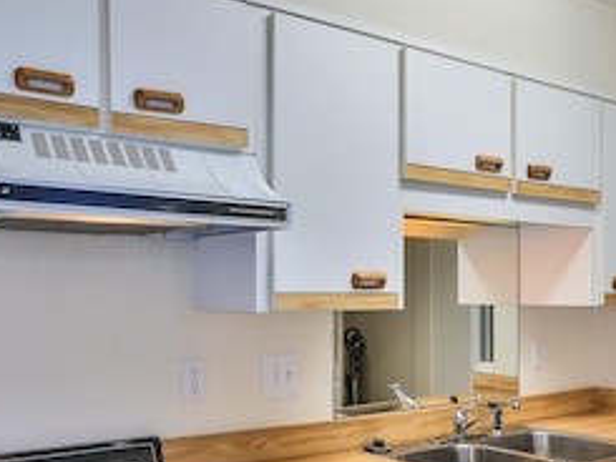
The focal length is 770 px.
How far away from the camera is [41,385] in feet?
5.90

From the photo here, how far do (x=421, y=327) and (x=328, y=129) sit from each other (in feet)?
3.09

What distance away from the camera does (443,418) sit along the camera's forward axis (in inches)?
103

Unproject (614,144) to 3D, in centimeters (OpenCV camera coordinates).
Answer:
(111, -31, 286)

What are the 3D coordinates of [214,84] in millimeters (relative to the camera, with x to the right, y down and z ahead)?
(-220, -340, 1828)

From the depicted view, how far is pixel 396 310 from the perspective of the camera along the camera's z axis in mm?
2379

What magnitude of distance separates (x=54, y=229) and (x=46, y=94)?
35 centimetres

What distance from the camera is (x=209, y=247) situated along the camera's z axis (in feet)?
6.63

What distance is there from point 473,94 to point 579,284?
83 centimetres

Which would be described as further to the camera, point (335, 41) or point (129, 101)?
point (335, 41)

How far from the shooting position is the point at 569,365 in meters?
3.16

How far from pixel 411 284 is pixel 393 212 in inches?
22.2

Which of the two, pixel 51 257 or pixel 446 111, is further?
pixel 446 111

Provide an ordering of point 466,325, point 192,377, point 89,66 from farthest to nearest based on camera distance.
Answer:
point 466,325 > point 192,377 > point 89,66

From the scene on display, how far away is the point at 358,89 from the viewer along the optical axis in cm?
210

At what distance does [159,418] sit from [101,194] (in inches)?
31.0

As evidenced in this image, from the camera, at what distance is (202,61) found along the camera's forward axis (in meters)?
1.81

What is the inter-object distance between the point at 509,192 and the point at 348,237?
0.69m

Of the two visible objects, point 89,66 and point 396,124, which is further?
point 396,124

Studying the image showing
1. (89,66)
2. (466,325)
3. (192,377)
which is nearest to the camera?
(89,66)

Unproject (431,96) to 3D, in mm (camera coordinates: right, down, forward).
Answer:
(351, -380, 2259)

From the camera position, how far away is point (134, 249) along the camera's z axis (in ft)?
6.49

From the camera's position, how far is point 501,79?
97.1 inches
